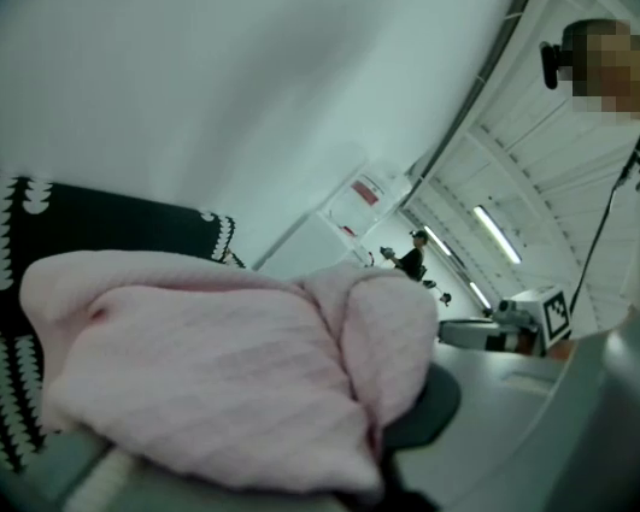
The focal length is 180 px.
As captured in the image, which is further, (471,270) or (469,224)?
(471,270)

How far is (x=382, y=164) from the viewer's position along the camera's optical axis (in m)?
0.92

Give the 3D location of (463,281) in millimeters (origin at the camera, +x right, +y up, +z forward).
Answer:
(5640, -1079, 6094)

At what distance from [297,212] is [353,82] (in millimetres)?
651

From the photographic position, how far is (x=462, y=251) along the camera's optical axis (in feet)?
17.01

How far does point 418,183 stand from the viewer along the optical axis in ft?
13.03

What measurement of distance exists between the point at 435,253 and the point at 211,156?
25.551ft

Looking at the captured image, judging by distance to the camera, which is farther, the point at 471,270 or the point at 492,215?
the point at 471,270

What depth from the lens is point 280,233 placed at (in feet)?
3.31

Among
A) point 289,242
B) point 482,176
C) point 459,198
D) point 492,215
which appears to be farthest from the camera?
point 459,198

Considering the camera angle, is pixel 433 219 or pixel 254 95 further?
pixel 433 219

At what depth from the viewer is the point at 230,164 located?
43.9 centimetres

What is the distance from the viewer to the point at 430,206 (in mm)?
4946

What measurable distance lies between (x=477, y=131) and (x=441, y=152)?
2.890ft

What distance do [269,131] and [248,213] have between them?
1.089ft

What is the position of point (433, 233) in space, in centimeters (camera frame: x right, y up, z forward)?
(400.3, 77.0, 579.1)

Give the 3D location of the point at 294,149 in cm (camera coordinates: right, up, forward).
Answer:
(-8.8, 36.2, 56.2)

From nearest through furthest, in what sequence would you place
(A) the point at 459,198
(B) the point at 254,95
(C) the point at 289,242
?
1. (B) the point at 254,95
2. (C) the point at 289,242
3. (A) the point at 459,198

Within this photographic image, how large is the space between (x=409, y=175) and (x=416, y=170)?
0.34 metres

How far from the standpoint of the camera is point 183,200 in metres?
0.41

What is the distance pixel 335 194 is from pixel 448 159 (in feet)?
9.63

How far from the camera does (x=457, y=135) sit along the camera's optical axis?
1735 mm

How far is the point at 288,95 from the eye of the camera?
36.9cm
